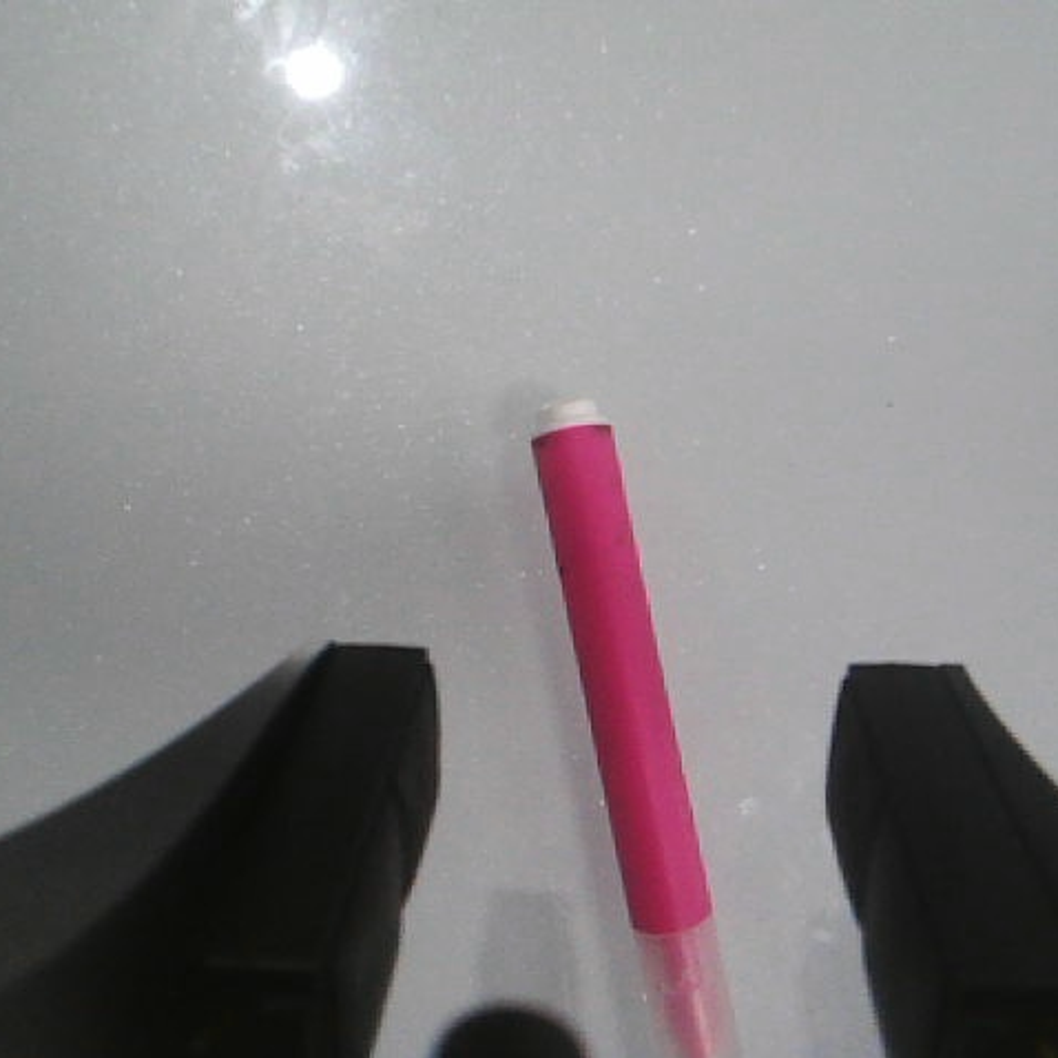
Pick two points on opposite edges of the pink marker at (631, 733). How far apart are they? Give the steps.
Actual span ≈ 1.4 cm
Endpoints: (595, 741), (671, 726)
Span in the image = √((671 − 595)² + (741 − 726)²) = 77 px
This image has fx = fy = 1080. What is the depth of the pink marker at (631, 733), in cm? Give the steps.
Distance = focal length × actual span / span in the image = 1080 × 1.4 / 77 = 19.6 cm
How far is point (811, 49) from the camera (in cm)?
22.8
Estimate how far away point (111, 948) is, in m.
0.068
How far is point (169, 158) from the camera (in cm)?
21.1
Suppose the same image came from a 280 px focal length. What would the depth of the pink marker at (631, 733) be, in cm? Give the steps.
Distance = focal length × actual span / span in the image = 280 × 1.4 / 77 = 5.1 cm
